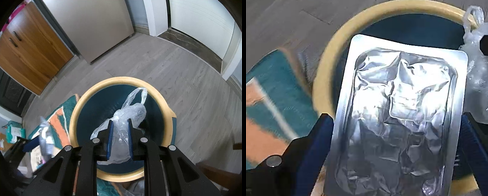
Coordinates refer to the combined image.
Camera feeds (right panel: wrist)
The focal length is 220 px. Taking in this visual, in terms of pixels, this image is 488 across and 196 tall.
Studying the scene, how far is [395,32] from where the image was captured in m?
0.312

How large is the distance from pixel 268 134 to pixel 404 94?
0.647 feet

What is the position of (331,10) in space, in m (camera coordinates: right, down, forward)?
(-0.115, -0.263, 0.628)

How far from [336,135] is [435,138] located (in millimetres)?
53

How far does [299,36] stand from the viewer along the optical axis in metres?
0.591

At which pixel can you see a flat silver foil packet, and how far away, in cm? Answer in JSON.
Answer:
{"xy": [395, 126], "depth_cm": 10.8}

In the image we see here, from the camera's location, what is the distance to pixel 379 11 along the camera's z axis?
0.279 metres

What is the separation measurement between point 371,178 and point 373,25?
224 millimetres

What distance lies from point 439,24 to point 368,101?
240mm

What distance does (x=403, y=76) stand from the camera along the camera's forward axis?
0.368 ft

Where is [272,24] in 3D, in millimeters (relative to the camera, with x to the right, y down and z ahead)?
(-301, -216, 610)

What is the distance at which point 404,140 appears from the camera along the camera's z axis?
0.106 meters

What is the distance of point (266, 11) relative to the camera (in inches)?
24.92

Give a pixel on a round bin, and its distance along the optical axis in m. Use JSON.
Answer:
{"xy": [328, 58], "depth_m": 0.249}

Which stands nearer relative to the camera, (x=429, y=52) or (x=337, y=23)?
(x=429, y=52)

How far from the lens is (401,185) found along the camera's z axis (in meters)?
0.104

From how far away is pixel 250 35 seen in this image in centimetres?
59.6

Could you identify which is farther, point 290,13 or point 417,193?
point 290,13

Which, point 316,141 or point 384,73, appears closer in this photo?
point 316,141
